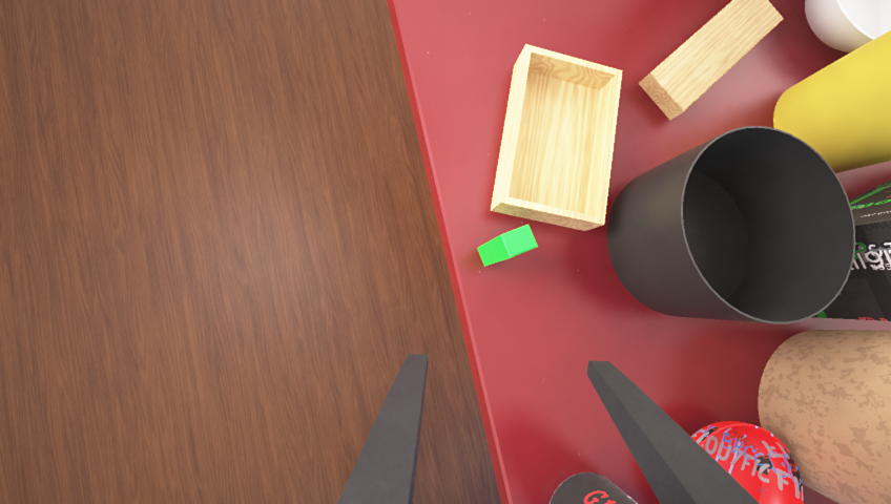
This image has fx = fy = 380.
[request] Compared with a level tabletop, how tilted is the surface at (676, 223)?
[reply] around 89 deg
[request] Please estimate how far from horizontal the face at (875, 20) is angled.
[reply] around 2 deg
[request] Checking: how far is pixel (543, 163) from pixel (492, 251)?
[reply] around 8.3 cm
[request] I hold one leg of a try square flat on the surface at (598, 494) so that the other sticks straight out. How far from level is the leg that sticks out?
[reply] around 0 deg
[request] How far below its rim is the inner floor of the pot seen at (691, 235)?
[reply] around 6.4 cm
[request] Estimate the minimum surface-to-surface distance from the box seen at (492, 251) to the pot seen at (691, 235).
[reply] around 7.4 cm
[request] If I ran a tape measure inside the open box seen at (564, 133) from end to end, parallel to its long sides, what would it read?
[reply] around 10.1 cm
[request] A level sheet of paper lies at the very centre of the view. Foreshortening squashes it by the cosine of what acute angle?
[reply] around 11 deg
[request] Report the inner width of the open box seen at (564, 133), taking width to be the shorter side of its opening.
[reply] around 6.1 cm
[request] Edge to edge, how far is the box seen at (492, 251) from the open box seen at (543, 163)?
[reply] around 1.8 cm
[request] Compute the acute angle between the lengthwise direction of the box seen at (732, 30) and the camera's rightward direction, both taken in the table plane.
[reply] around 42 deg
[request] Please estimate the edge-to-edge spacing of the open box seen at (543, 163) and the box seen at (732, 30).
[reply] around 3.0 cm
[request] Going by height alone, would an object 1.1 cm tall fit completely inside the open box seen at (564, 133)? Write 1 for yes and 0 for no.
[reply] 1
